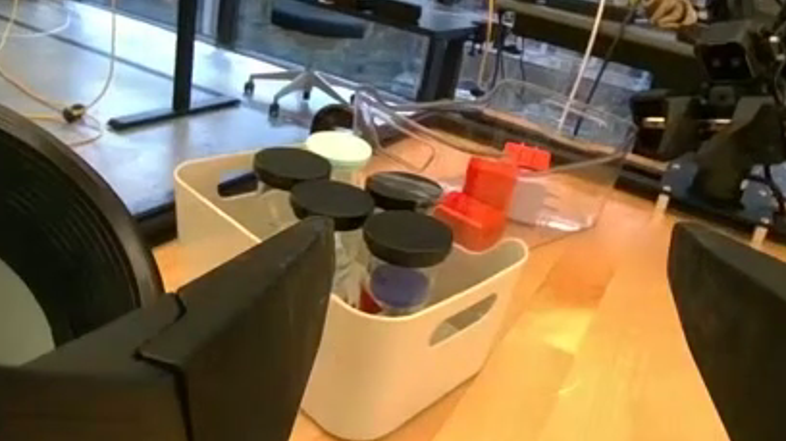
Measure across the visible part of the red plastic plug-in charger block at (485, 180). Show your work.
Physical size ≈ 4.2 cm
Endpoints: (467, 175), (512, 187)
Apparent size = √((512 − 467)² + (187 − 175)²) = 47 px
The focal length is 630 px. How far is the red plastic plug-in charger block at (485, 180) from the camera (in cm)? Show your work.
Distance = focal length × physical size / apparent size = 630 × 4.2 / 47 = 56.3 cm
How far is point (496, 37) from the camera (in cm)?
132.1
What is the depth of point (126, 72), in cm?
333.5
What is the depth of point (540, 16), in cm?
121.5
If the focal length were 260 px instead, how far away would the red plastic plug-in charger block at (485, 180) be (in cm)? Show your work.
Distance = focal length × physical size / apparent size = 260 × 4.2 / 47 = 23.2 cm
